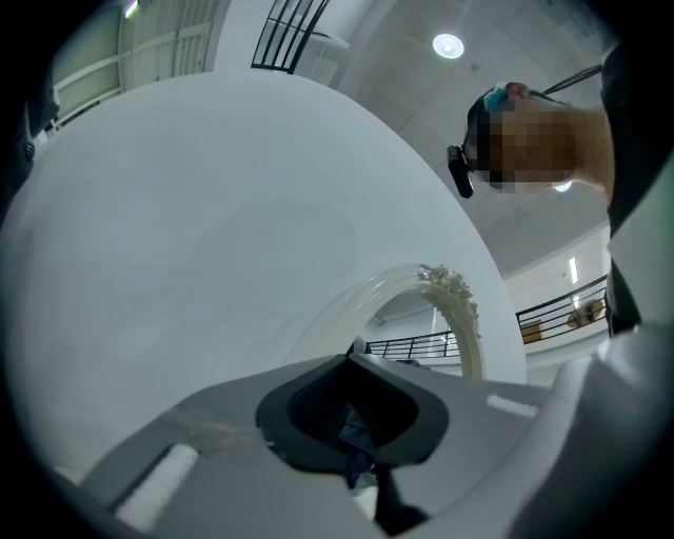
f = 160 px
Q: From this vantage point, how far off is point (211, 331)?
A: Depth: 16.1 centimetres.
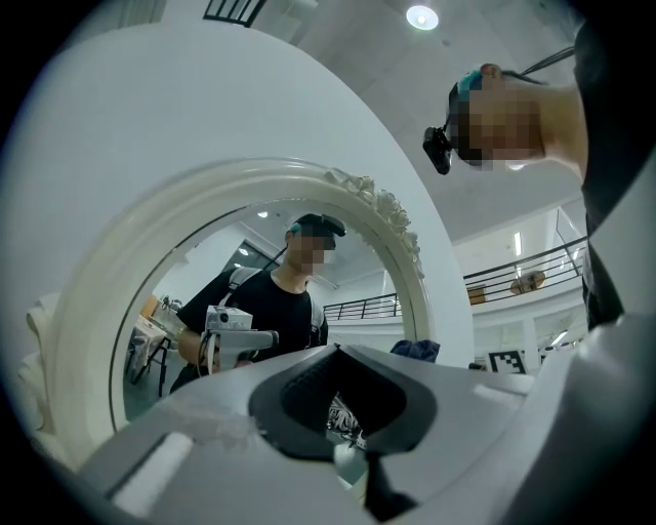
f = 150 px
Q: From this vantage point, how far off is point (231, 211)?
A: Depth: 14.3 centimetres.
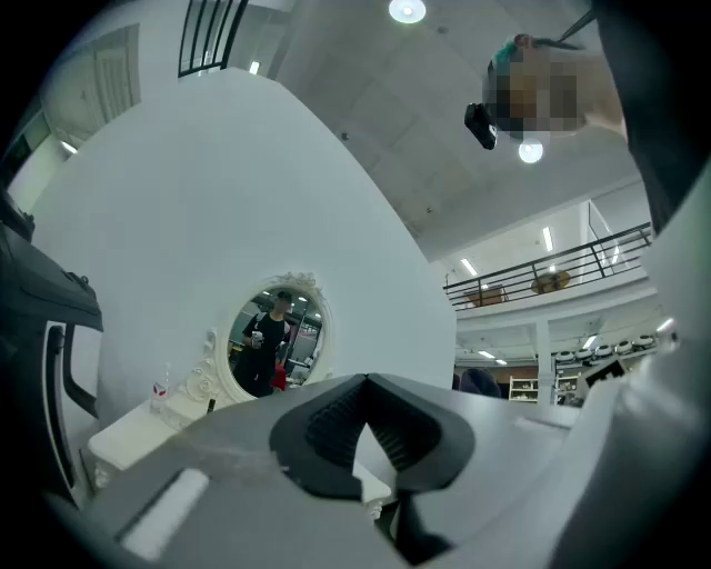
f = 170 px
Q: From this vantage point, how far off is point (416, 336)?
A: Depth: 127.9 centimetres.
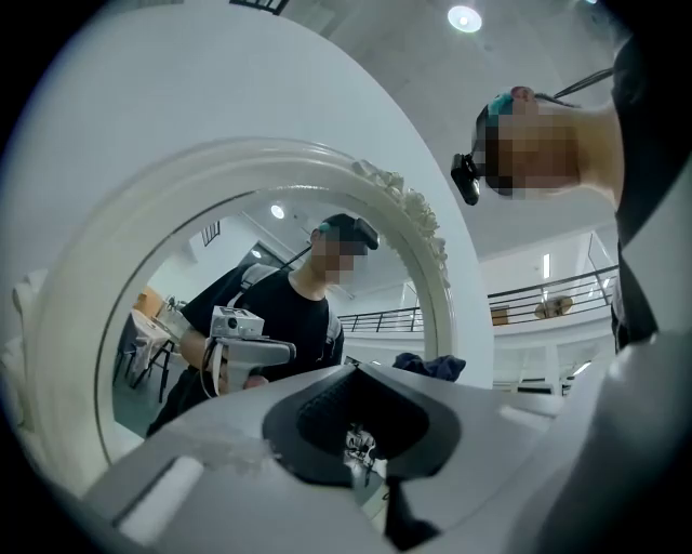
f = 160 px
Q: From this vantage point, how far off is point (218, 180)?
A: Depth: 9.7 centimetres.
